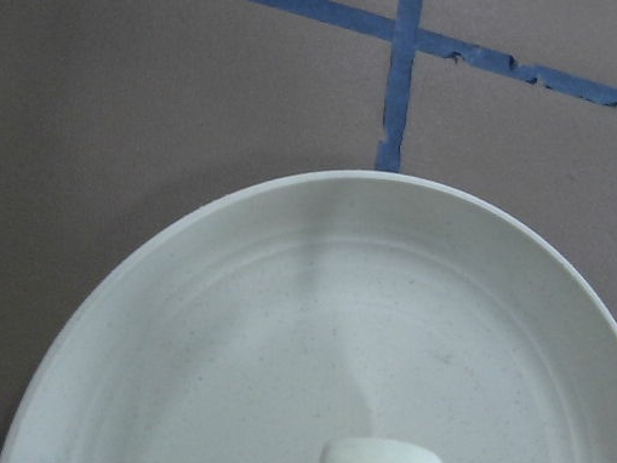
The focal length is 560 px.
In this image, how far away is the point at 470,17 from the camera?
23.4 centimetres

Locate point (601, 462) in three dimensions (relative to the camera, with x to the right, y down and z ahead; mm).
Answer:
(103, 81, 192)

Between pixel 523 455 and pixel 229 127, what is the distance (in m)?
0.155

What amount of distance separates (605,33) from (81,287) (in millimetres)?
242

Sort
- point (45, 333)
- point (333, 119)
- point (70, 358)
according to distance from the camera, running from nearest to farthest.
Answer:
point (70, 358)
point (45, 333)
point (333, 119)

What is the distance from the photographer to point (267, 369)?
0.183 metres

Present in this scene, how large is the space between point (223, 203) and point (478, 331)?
0.336 feet

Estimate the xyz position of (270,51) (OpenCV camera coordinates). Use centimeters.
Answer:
(-1.4, -6.7, 21.2)

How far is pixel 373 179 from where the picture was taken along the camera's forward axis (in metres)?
0.181

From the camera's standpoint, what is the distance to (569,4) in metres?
0.248

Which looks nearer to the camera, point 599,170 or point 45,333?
point 45,333

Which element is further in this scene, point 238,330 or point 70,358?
point 238,330

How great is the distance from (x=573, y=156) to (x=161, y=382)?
183 millimetres

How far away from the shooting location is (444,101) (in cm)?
22.3

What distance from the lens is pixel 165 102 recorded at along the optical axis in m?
0.199

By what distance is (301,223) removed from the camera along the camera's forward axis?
0.183 meters

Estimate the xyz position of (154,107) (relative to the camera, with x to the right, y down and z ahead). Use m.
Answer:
(-0.053, -0.043, 0.198)

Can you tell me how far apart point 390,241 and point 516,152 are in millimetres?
74

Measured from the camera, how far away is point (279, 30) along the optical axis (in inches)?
8.43

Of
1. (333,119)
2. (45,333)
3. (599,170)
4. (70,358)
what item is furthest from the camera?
(599,170)

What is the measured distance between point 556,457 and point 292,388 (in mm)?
99

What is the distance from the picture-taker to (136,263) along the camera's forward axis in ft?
0.523

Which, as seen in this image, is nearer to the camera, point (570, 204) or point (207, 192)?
point (207, 192)
